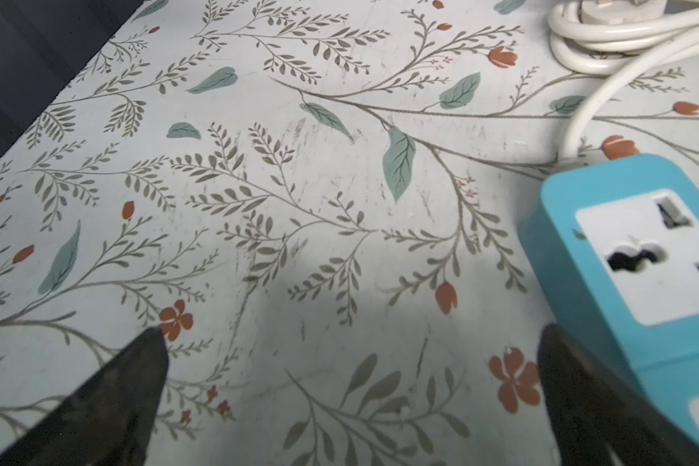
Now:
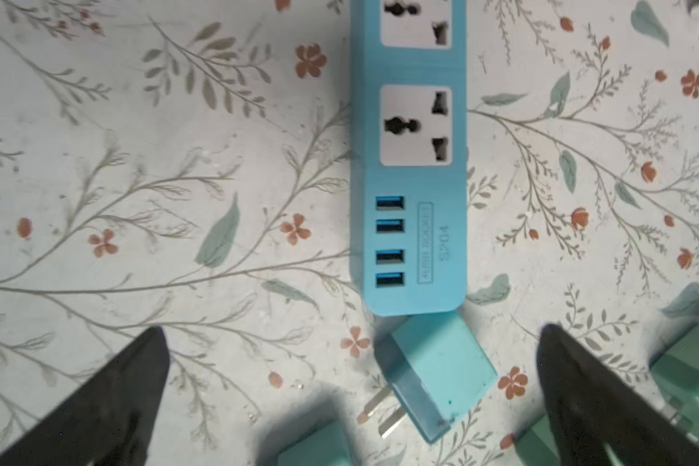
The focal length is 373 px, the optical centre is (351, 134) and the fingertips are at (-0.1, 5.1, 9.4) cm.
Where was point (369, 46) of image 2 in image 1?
[621, 331]
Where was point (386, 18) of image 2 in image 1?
[621, 279]
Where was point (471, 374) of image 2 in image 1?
out of view
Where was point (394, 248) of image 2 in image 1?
out of view
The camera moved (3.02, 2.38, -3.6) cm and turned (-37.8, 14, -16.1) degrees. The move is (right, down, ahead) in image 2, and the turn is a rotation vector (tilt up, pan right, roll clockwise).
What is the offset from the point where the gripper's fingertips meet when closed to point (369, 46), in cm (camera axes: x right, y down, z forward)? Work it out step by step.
Match in image 1: (621, 331)
Lens distortion: small
Corrected for the turn = (621, 331) rotated by (37.8, -14, 16.1) degrees = (457, 104)
Disparity in x = 457 - 369 = 88 px
Pixels from centre = 457 - 351 = 106 px
Depth = (focal length * move right - pixels from centre * move ahead) / disparity = (373 * 3.02 - 106 * (-3.6)) / 88 = (1126.46 - (-381.6)) / 88 = 1508.06 / 88 = 17.1 cm
Right of the camera: about 0.8 cm
Down from the camera: about -3.8 cm
From the fingertips = (right, down, depth) - fingertips = (0.8, -3.8, 17.1) - (-0.1, 5.1, 9.4) = (0.9, -8.9, 7.7) cm
Would the fingertips close on that exact spot? no
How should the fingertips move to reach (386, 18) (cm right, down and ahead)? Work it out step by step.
Match in image 1: (621, 279)
Lens distortion: small
Corrected for the turn = (621, 279) rotated by (37.8, -14, 16.1) degrees = (479, 70)
Disparity in x = 479 - 386 = 93 px
Pixels from centre = 479 - 351 = 128 px
Depth = (focal length * move right - pixels from centre * move ahead) / disparity = (373 * 3.02 - 128 * (-3.6)) / 93 = (1126.46 - (-460.8)) / 93 = 1587.26 / 93 = 17.1 cm
Right of the camera: about 1.6 cm
Down from the camera: about -5.0 cm
From the fingertips = (right, down, depth) - fingertips = (1.6, -5.0, 17.1) - (-0.1, 5.1, 9.4) = (1.7, -10.1, 7.7) cm
Would the fingertips close on that exact spot? no
